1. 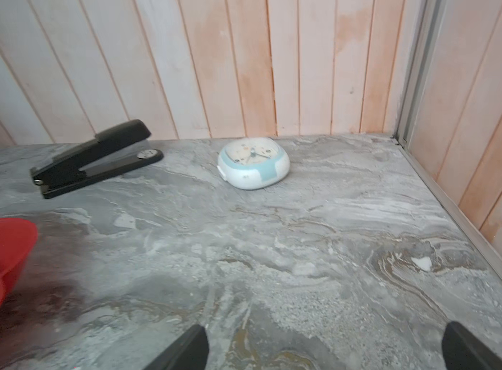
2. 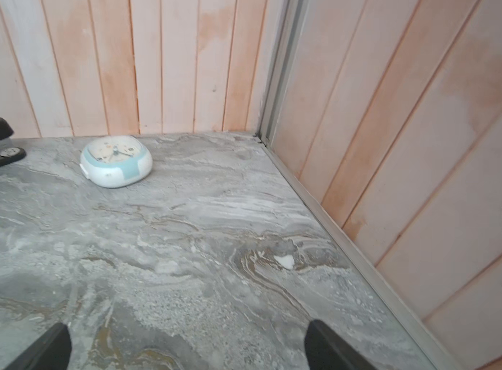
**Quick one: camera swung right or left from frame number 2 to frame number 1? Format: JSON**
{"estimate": "left"}

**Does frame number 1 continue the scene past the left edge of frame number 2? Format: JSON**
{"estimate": "yes"}

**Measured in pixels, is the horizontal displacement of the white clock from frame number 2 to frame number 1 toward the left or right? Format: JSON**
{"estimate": "right"}

